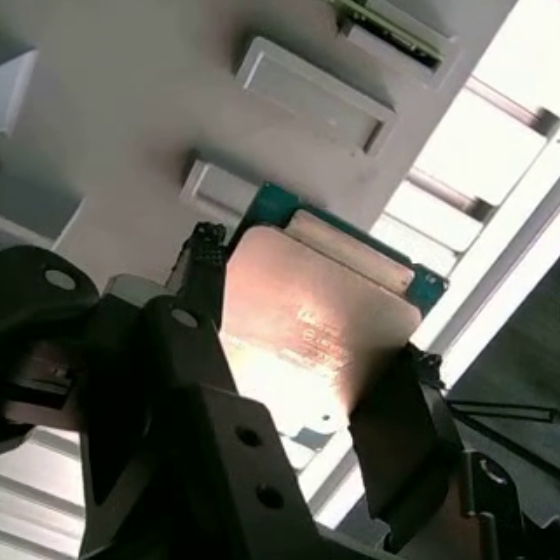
The grey moulded fixture plate at pixel (339, 112) measures 0.018 meters across.
The maximum extent of the grey moulded fixture plate at pixel (339, 112) is roughly 0.058 meters.
From the viewpoint of this photo, the grey moulded fixture plate at pixel (339, 112) is 0.246 meters away.
